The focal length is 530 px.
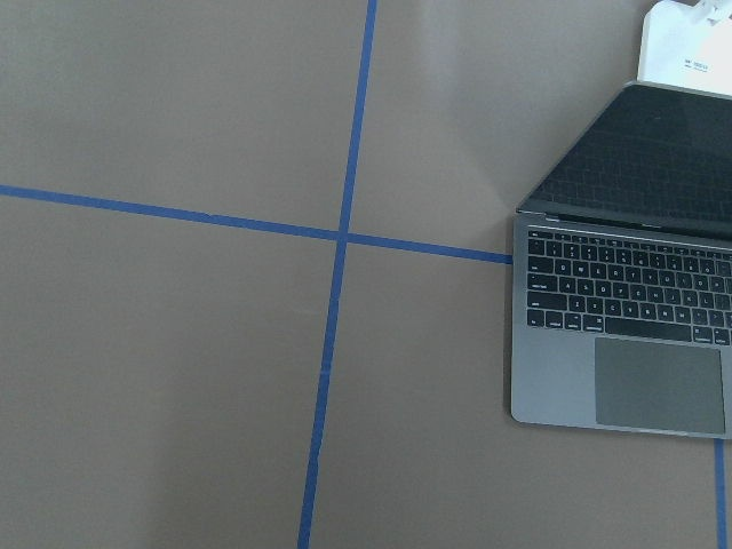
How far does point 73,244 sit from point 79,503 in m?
0.234

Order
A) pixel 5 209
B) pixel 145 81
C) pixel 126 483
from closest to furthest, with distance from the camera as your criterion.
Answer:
pixel 126 483 < pixel 5 209 < pixel 145 81

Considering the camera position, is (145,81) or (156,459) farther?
(145,81)

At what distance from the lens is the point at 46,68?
1.770 ft

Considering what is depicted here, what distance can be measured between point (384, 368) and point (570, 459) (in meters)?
0.197

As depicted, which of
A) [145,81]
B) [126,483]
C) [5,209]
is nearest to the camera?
[126,483]

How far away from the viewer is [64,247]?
50.2cm

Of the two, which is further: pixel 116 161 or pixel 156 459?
pixel 116 161

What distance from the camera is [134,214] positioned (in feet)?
1.692

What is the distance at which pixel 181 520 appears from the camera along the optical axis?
0.462m

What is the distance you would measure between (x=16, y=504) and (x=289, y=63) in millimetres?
491

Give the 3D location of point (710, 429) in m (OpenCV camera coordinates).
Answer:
(0.340, 0.151, 0.520)

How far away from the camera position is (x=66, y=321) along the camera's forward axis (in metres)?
0.488

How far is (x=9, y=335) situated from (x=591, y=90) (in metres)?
0.647

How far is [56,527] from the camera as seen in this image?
45.1cm

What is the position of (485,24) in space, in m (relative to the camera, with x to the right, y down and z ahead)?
(0.136, -0.287, 0.605)

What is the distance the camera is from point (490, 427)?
1.659ft

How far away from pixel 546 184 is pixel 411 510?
1.065ft

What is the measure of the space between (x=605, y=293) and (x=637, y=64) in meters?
0.283

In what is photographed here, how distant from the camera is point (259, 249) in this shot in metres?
0.521

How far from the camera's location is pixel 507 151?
57.2 cm

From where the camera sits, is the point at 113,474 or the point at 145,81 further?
the point at 145,81

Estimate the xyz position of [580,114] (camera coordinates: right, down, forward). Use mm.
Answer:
(239, -180, 591)
